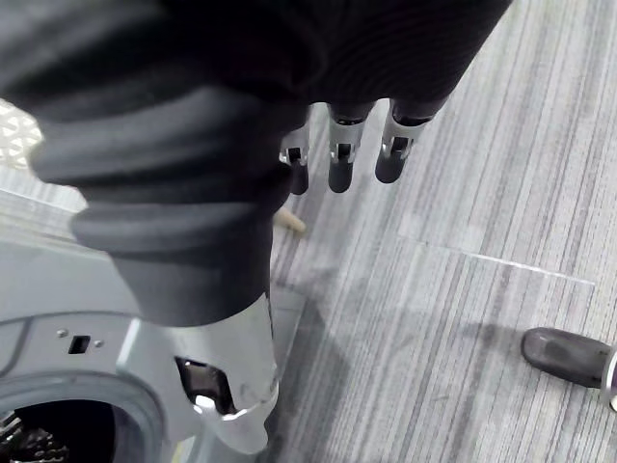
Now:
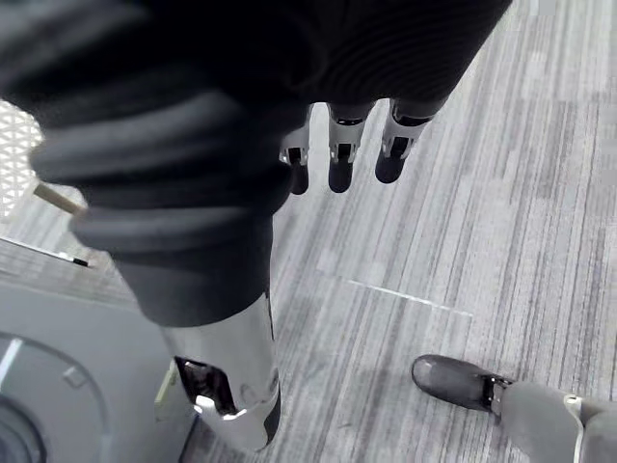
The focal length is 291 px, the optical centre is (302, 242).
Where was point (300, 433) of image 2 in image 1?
[391, 403]
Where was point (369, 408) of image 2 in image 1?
[469, 381]
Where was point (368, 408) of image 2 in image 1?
[468, 381]
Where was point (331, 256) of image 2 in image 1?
[415, 219]
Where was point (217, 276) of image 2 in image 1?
on the gripper
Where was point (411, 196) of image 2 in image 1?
[514, 145]
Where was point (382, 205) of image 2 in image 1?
[477, 158]
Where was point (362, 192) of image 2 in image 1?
[451, 144]
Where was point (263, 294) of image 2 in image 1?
on the gripper
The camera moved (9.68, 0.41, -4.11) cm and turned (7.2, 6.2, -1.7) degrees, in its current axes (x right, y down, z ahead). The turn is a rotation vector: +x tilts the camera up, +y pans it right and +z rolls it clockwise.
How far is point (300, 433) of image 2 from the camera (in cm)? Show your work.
Match in image 1: (391, 403)
Lens distortion: small
With the camera's turn undone = (391, 403) rotated by (-7.2, -6.2, 1.7) degrees = (358, 452)
Shift in x = 358 − 300 = 58 px
Pixels from centre = 358 − 302 = 56 px
Depth = (focal length × move right − pixels from centre × move ahead) ÷ shift = (291 × 9.68 − 56 × (-4.11)) ÷ 58 = (2816.88 − (-230.16)) ÷ 58 = 3047.04 ÷ 58 = 52.5 cm
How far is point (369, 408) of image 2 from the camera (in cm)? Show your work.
Match in image 1: (469, 381)
Lens distortion: small
With the camera's turn undone = (469, 381) rotated by (-7.2, -6.2, 1.7) degrees = (435, 424)
Shift in x = 435 − 369 = 66 px
Pixels from centre = 435 − 302 = 133 px
Depth = (focal length × move right − pixels from centre × move ahead) ÷ shift = (291 × 9.68 − 133 × (-4.11)) ÷ 66 = (2816.88 − (-546.63)) ÷ 66 = 3363.51 ÷ 66 = 51.0 cm
